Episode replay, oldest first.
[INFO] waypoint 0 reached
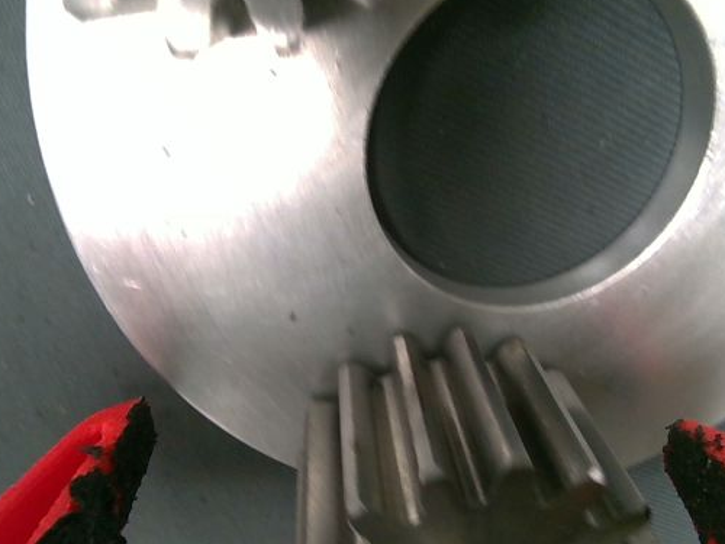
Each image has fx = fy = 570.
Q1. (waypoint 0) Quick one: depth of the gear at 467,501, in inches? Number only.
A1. 2.8

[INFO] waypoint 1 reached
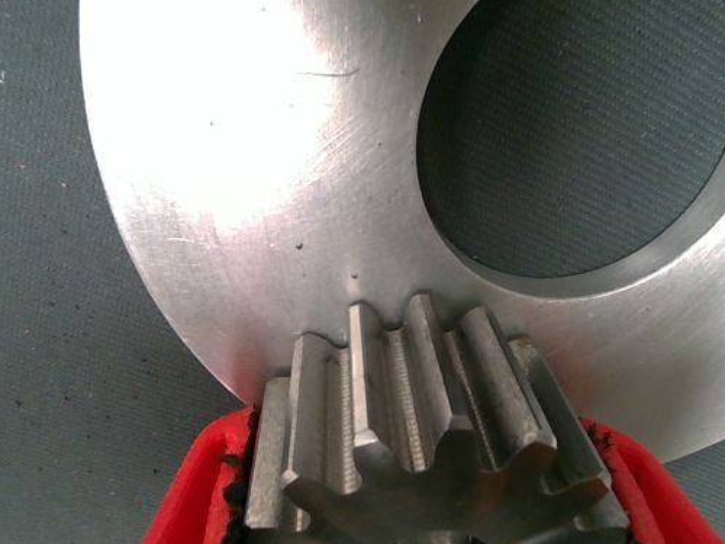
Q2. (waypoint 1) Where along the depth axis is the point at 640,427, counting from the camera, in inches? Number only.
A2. 4.1

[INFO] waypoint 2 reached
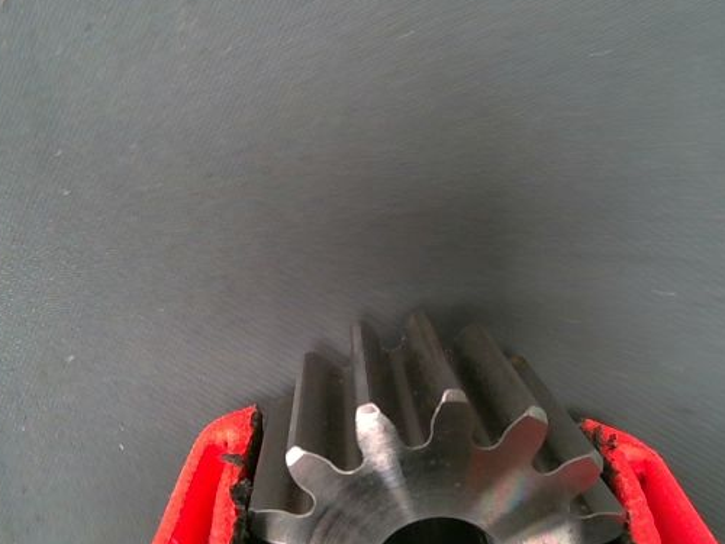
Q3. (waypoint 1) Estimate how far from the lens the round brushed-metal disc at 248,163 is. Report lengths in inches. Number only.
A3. 3.0

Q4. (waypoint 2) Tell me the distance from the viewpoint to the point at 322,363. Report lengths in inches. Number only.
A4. 3.9

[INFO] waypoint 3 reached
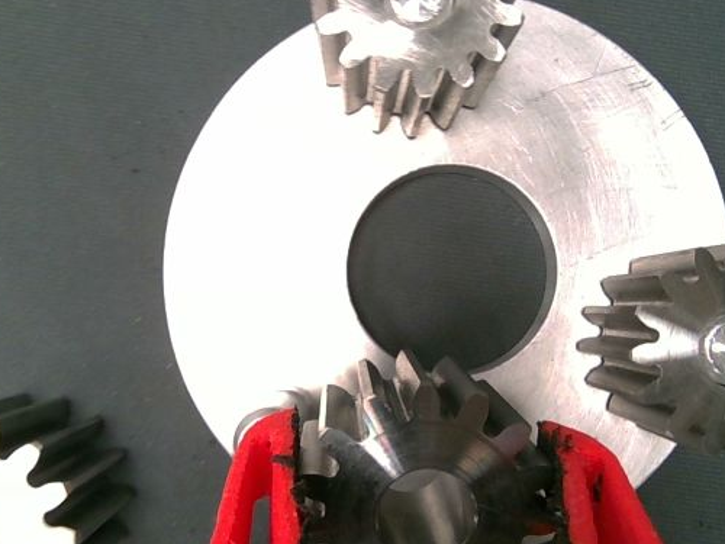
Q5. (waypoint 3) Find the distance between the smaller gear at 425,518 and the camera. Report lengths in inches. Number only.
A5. 3.2

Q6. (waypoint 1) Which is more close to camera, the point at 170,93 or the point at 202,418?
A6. point at 170,93

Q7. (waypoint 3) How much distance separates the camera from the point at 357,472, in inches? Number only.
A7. 3.2

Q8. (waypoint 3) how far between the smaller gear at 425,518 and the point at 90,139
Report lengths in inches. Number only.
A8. 4.8

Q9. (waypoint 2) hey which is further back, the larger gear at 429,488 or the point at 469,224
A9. point at 469,224

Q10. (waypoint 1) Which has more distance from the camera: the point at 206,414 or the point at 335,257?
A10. point at 206,414

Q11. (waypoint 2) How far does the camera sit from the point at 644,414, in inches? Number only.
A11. 4.4

